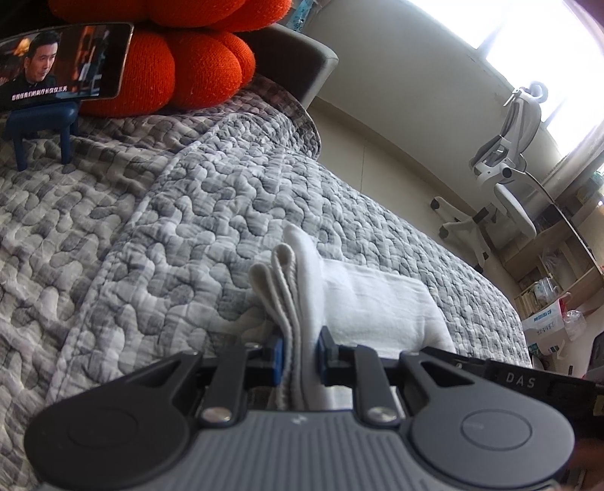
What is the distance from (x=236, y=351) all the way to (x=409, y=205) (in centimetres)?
161.6

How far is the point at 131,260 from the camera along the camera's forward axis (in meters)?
0.158

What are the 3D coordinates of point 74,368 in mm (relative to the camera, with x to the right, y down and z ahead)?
(-118, 54, 106)

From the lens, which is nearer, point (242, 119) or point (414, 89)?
point (242, 119)

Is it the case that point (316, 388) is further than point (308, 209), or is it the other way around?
point (308, 209)

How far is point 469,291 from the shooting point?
1.139 ft

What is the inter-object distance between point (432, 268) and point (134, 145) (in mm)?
373

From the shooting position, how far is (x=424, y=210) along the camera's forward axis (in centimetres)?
160.3

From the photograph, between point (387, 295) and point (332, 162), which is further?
point (332, 162)

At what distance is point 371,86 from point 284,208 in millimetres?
1875

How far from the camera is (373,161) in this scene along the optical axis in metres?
1.666

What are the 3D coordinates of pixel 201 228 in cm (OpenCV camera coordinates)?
(-7.1, -2.7, 19.7)

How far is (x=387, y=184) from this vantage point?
154.3 cm

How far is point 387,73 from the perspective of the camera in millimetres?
1516

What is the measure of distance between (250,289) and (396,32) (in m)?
2.021

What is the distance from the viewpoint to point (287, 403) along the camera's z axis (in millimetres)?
123

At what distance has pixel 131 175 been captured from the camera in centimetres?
20.0

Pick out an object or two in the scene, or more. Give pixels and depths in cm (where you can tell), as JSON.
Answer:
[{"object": "white garment", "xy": [377, 302], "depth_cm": 19.9}, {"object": "grey quilted bedspread", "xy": [151, 226], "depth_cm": 17.7}, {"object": "blue stand", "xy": [43, 118]}, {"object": "white office chair", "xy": [506, 181], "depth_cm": 111.5}]
